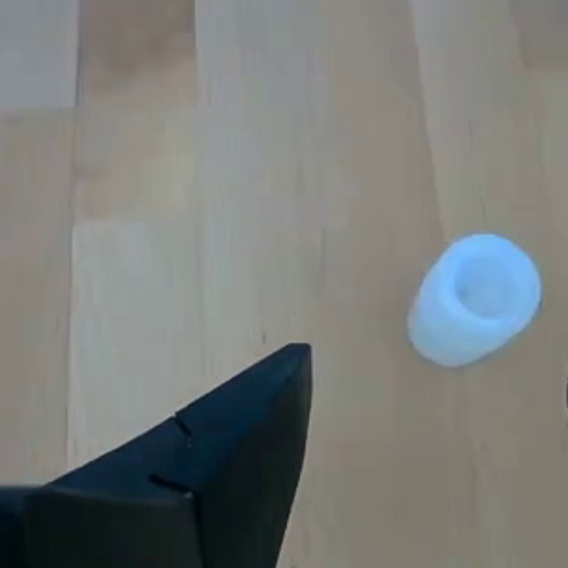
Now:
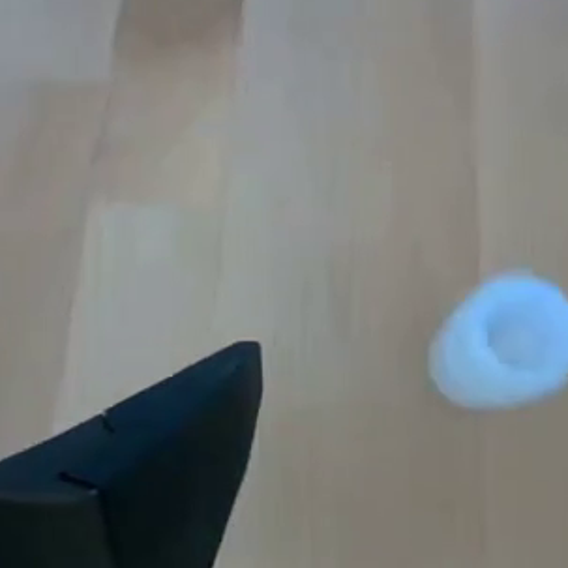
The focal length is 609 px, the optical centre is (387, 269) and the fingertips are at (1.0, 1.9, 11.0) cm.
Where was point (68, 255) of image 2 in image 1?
[58, 274]
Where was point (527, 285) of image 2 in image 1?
[487, 242]
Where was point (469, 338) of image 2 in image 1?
[441, 296]
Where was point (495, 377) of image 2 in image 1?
[469, 329]
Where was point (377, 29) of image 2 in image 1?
[323, 29]
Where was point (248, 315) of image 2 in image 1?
[236, 311]
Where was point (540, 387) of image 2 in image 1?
[510, 331]
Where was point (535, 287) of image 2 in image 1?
[493, 243]
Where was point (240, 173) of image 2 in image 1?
[212, 179]
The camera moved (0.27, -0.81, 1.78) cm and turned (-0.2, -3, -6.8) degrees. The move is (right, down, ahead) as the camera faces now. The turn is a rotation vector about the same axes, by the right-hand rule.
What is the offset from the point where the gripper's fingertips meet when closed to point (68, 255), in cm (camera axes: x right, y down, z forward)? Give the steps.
Match in image 1: (58, 274)
Lens distortion: small
Without the rotation = (58, 274) rotated by (0.2, 3, 6.8) degrees = (100, 236)
Shift in x = 100 − 68 = 32 px
Pixels from centre = 100 − 387 = -287 px
Depth = (focal length × move right − pixels from centre × move ahead) / shift = (609 × 0.27 − (-287) × 1.78) / 32 = (164.43 − (-510.86)) / 32 = 675.29 / 32 = 21.1 cm
Right of the camera = (x − centre x) × depth / focal length = (68 − 387) × 21.1 / 609 = -11.1 cm
Down from the camera = (y − centre y) × depth / focal length = (255 − 269) × 21.1 / 609 = -0.5 cm
From the fingertips = (right, down, depth) − fingertips = (-11.1, -0.5, 21.1) − (1.0, 1.9, 11.0) = (-12.1, -2.4, 10.1) cm
Would closing now pinch that exact spot? no
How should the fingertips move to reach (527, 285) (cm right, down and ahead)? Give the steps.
Match in image 1: (487, 242)
Lens distortion: small
Without the rotation = (487, 242) rotated by (0.2, 3, 6.8) degrees = (523, 254)
Shift in y = 254 − 285 = -31 px
Pixels from centre = 254 − 269 = -15 px
Depth = (focal length × move down − pixels from centre × move ahead) / shift = (609 × (-0.81) − (-15) × 1.78) / (-31) = (-493.29 − (-26.7)) / (-31) = -466.59 / (-31) = 15.1 cm
Right of the camera = (x − centre x) × depth / focal length = (527 − 387) × 15.1 / 609 = 3.5 cm
Down from the camera = (y − centre y) × depth / focal length = (285 − 269) × 15.1 / 609 = 0.4 cm
From the fingertips = (right, down, depth) − fingertips = (3.5, 0.4, 15.1) − (1.0, 1.9, 11.0) = (2.5, -1.5, 4.1) cm
Would closing now pinch that exact spot? no
